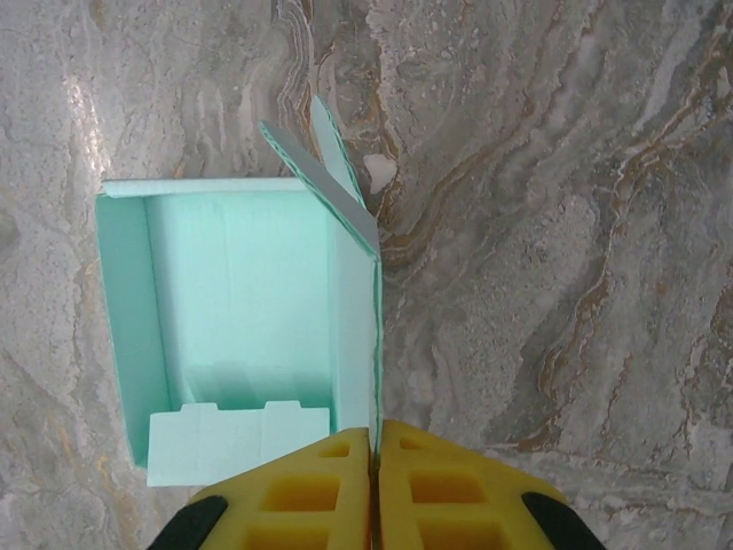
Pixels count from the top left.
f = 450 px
Distance, point (392, 177) to point (141, 424)? In centimeters, please. Tell me briefly.
~20.1 cm
Point (218, 305) is how far from point (566, 144)? In centimeters, please. Answer in a sentence.
I get 22.2 cm.
distance camera point (392, 177)
In centimeters, please. Answer in a sentence.
I'd say 25.4 cm.
What's the distance to point (201, 364) from the camera position? In centimeters, please. Tell me briefly.
Roughly 26.5 cm.
Measure the straight-line distance from point (400, 335) to point (201, 364). In centimeters, please. Answer in a sentence.
I'd say 12.0 cm.
Looking at this photo, what's the depth of point (400, 335)? In centimeters, please. Tell me briefly.
Roughly 27.2 cm.
